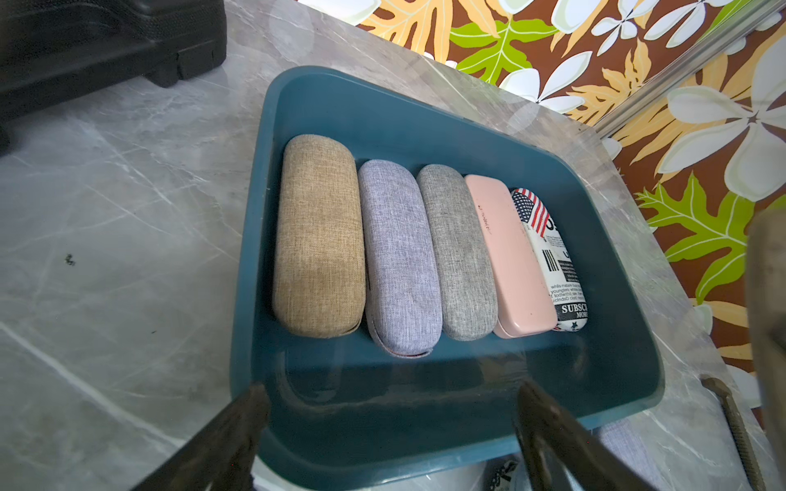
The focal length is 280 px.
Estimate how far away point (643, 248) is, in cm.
50.5
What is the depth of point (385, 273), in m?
0.195
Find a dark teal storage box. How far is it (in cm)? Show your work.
Location: (378, 418)
Opposite edges: (381, 88), (465, 464)
Size in pixels = √((465 − 381)² + (464 − 88)²) = 385 px
True size ≈ 24.8 cm
Distance = focal length × true size / size in pixels = 280 × 24.8 / 385 = 18.0 cm
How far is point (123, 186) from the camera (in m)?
0.184
